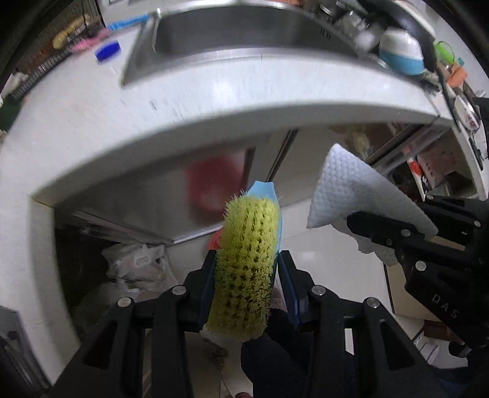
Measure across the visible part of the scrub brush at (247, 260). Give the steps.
Real span ≈ 3.3 cm
Edges: (216, 256), (275, 265)
Apparent span = √((275 − 216)² + (265 − 256)²) = 60 px
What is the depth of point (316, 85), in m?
0.15
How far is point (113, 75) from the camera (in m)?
0.14
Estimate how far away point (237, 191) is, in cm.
42.6
